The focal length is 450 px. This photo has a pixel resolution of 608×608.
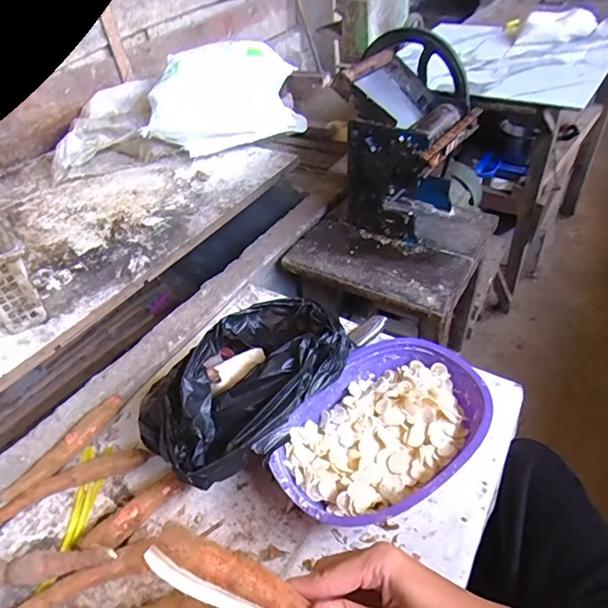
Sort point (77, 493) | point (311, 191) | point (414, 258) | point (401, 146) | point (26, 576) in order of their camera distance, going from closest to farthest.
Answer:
point (26, 576), point (77, 493), point (401, 146), point (414, 258), point (311, 191)

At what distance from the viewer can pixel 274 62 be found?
1462 mm

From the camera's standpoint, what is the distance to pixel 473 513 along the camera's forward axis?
1.834ft

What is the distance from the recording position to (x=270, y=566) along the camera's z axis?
0.532 meters

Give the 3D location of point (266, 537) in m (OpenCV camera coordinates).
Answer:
(-0.047, 0.291, 0.560)

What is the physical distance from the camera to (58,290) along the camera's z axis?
92.1 cm

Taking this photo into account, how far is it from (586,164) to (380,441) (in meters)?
1.758

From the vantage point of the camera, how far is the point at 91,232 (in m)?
1.083

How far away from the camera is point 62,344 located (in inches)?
32.71

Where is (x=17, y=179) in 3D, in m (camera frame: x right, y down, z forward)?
(-0.857, -0.374, 1.342)

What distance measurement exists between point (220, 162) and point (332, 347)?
85.5 cm

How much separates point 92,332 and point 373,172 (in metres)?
1.268

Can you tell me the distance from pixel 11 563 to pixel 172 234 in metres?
0.693

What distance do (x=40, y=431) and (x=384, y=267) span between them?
67.2 cm

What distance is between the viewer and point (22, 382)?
4.903 ft

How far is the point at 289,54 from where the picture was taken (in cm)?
253.2

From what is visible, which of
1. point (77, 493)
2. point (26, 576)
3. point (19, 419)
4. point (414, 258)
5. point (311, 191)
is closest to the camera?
point (26, 576)

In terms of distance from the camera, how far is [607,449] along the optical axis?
1.211m

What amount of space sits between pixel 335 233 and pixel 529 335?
92.3 cm

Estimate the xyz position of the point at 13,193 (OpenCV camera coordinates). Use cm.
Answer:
(-80.5, -30.7, 124.4)

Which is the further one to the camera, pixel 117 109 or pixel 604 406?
pixel 117 109

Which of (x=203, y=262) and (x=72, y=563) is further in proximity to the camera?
(x=203, y=262)
